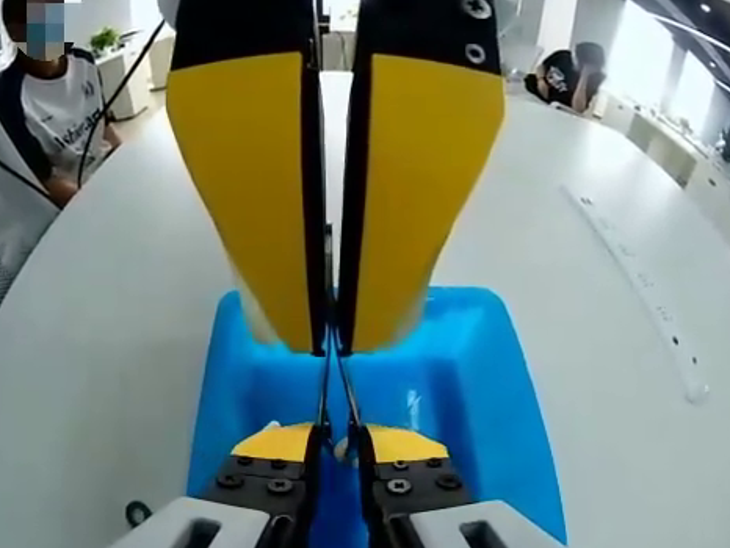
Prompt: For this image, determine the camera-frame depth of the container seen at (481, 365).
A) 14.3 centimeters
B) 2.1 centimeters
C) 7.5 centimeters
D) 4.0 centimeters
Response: A) 14.3 centimeters

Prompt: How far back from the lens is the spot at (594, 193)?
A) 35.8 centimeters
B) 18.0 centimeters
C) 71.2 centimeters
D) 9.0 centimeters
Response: A) 35.8 centimeters

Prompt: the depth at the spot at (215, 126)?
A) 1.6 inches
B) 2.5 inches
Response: A) 1.6 inches

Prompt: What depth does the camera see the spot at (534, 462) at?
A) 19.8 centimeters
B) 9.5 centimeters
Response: B) 9.5 centimeters

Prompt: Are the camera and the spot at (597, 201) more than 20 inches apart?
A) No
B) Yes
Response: A) No

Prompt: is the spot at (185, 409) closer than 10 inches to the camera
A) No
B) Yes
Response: B) Yes

